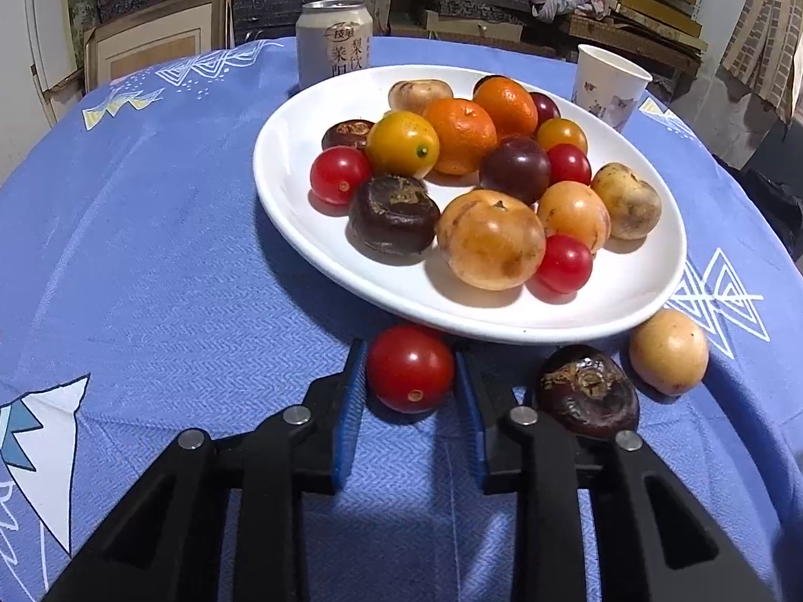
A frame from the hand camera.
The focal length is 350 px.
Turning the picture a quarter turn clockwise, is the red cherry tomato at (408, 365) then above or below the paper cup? above
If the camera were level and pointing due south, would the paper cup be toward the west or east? west
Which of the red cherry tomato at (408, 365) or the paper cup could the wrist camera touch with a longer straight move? the paper cup
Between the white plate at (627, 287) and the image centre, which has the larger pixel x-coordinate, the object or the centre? the object
